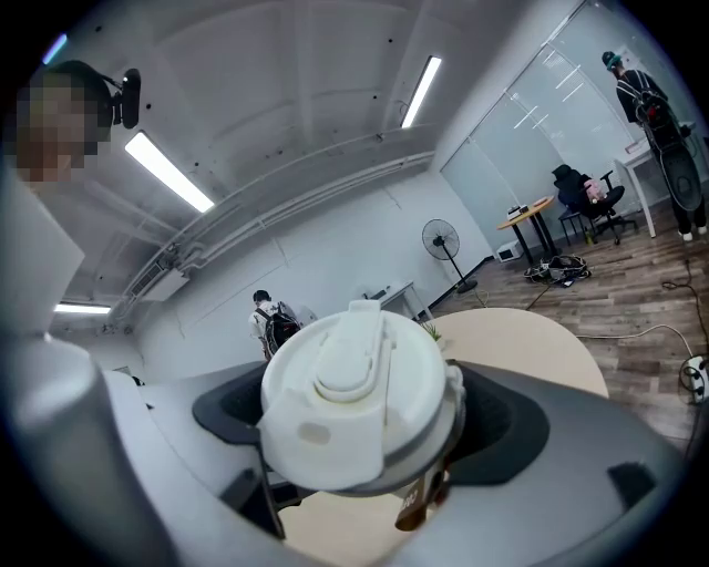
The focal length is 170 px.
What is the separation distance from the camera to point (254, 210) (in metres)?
2.441

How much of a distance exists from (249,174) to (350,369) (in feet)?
10.872

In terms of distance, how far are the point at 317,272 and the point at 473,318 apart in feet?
7.963

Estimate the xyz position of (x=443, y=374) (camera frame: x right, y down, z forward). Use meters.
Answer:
(0.040, 0.044, 0.068)

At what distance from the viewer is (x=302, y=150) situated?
7.988ft

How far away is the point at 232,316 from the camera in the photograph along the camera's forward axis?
2395 millimetres

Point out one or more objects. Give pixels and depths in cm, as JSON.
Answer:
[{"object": "white flip-top lid", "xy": [356, 404], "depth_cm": 6.1}]

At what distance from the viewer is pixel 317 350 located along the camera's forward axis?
0.299ft

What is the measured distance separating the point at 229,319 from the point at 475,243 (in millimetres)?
5035

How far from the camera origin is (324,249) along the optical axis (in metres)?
2.780

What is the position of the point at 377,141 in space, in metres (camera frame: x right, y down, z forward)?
(0.325, -2.428, 2.400)

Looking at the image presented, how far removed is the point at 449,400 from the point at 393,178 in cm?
392.5

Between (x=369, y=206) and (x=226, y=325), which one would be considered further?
(x=369, y=206)

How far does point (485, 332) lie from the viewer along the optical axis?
1.508 ft

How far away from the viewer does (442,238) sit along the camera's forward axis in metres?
2.749

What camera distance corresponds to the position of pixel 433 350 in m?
0.081

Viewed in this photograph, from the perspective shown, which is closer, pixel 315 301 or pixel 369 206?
pixel 315 301

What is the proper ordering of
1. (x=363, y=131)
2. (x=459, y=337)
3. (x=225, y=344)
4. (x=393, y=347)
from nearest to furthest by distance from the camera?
(x=393, y=347)
(x=459, y=337)
(x=225, y=344)
(x=363, y=131)
